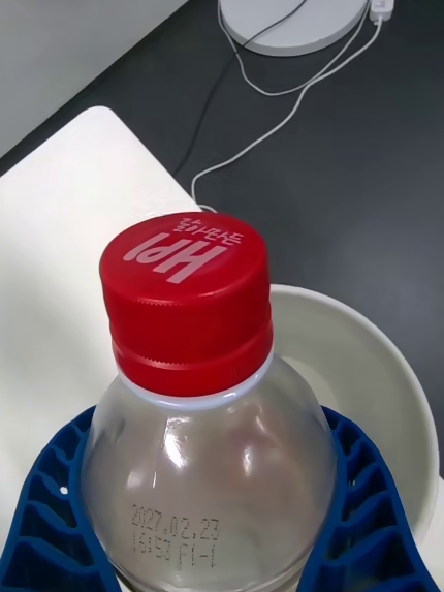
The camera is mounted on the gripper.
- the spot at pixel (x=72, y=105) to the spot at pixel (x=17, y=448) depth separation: 1.1 m
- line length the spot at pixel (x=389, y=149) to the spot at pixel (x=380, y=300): 0.5 m
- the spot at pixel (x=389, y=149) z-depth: 1.4 m
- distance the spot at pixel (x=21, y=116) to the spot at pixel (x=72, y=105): 0.2 m
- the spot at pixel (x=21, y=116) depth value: 1.5 m
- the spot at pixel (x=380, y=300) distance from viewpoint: 1.2 m
